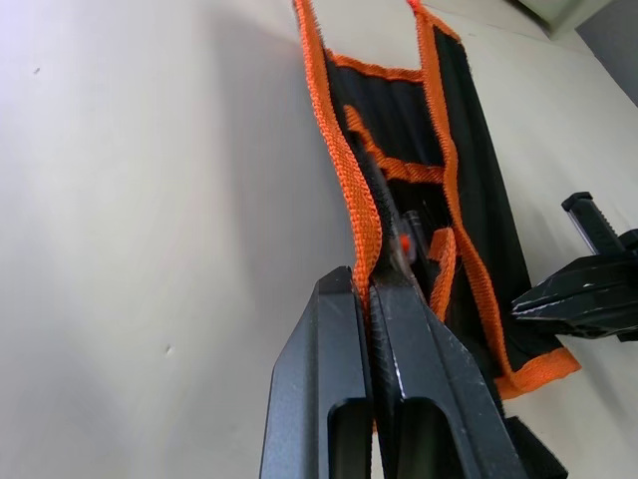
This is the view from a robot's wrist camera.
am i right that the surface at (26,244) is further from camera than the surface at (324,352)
Yes
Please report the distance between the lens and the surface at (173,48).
0.165 m
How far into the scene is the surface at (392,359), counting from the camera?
0.064 m
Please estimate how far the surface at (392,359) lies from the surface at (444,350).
0.010 m
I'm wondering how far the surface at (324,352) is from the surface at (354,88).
0.149 m
